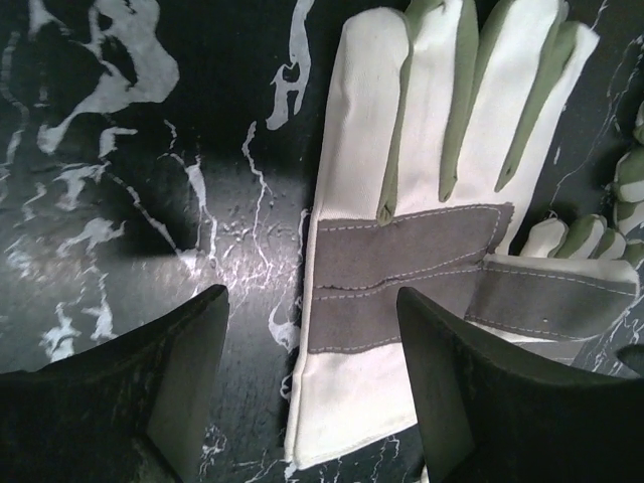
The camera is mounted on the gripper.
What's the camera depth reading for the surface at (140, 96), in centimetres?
~12.7 cm
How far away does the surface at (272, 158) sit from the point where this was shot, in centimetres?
~15.5 cm
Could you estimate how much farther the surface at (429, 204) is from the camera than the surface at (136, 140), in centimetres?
~5.5 cm
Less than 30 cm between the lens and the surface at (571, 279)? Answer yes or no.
yes
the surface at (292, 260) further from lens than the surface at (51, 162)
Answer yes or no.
yes
